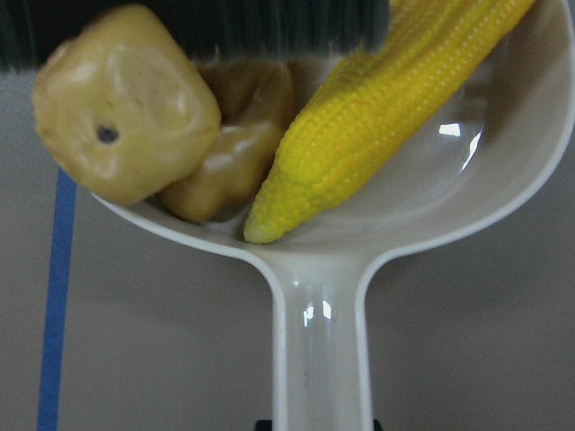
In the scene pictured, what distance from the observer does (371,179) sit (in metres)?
0.199

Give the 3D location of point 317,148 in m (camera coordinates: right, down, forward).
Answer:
(0.011, -0.026, 0.157)

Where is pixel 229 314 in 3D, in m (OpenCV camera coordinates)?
(-0.029, 0.048, 0.209)

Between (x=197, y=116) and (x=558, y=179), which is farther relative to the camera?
(x=558, y=179)

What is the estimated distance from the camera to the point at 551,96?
173 mm

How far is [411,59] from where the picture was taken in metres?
0.163

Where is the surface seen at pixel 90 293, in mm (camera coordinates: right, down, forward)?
(-99, 38, 209)

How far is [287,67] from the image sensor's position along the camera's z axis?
183mm

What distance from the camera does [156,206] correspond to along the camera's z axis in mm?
164

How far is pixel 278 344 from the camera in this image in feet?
0.468

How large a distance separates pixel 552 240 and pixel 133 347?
0.716 ft

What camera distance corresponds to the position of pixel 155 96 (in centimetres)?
12.4

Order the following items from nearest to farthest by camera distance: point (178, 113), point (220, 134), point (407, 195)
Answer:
1. point (178, 113)
2. point (220, 134)
3. point (407, 195)

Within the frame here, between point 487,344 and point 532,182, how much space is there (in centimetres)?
9.2

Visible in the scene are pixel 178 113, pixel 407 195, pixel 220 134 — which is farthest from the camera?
pixel 407 195

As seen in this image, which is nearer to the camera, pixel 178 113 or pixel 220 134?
pixel 178 113

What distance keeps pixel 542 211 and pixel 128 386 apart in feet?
0.743

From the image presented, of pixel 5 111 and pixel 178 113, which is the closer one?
pixel 178 113

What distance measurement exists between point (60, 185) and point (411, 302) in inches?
7.39

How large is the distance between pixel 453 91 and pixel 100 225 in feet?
0.581

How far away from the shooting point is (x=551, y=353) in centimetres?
20.8

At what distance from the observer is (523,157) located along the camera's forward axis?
0.174 m

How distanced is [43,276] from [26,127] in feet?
0.255
